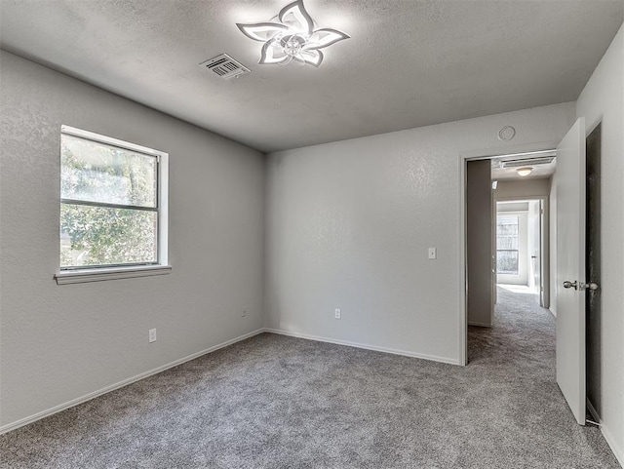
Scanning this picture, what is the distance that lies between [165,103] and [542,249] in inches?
256

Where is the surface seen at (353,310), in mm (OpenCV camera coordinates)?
(484, 889, 3932)

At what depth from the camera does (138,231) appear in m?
3.11

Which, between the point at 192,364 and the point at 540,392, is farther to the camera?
the point at 192,364

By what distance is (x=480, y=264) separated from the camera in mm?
4996

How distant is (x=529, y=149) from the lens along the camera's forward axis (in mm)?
3068

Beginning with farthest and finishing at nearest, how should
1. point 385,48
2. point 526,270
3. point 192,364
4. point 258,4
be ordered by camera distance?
point 526,270
point 192,364
point 385,48
point 258,4

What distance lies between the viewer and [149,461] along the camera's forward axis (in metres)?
1.86

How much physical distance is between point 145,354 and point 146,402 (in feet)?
1.88

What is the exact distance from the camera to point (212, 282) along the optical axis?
12.3 ft

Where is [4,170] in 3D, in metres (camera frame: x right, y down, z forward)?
(-1.96, -0.41, 2.15)

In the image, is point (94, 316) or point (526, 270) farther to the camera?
point (526, 270)

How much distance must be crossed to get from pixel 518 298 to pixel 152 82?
24.4ft

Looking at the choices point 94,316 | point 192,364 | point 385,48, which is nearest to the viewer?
point 385,48

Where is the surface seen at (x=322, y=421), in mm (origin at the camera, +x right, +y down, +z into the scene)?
(69, 1257, 2260)

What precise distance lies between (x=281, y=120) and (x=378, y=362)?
8.56 feet

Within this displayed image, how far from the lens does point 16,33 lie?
1.94 metres

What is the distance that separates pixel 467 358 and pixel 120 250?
3.47 m

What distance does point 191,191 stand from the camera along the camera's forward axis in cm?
351

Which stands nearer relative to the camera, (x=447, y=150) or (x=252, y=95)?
(x=252, y=95)

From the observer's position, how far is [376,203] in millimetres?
3783

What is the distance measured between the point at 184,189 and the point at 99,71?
1279mm

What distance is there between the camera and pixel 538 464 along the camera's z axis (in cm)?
182
